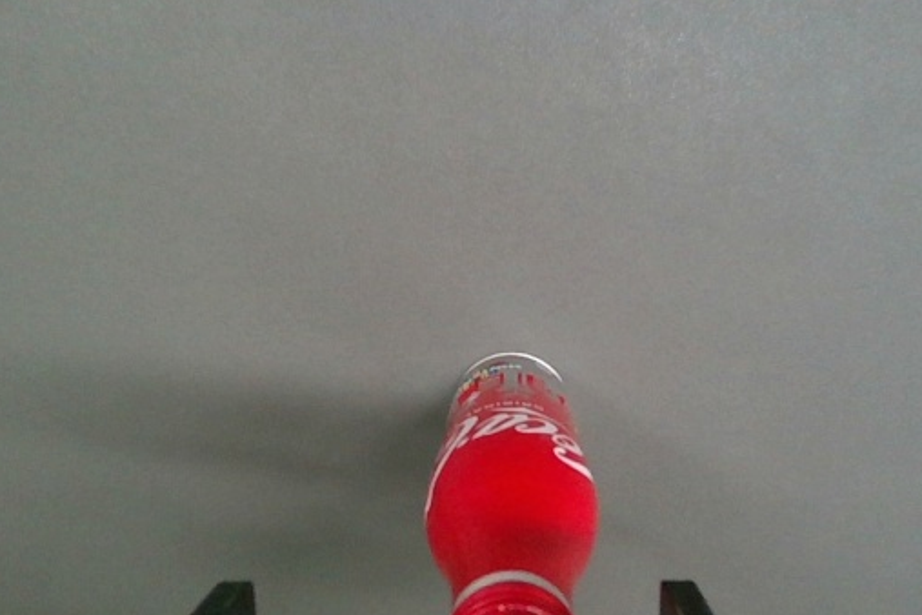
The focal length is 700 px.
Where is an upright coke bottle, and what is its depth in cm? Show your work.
Location: (511, 534)
Edges: (431, 549), (591, 549)
Apparent span = 591 - 431 = 160 px
Real span ~ 4.5 cm
Distance from the camera = focal length * real span / apparent span = 700 * 4.5 / 160 = 19.7 cm
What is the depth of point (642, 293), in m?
0.30
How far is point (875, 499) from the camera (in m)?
0.32
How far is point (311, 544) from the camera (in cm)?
32.8
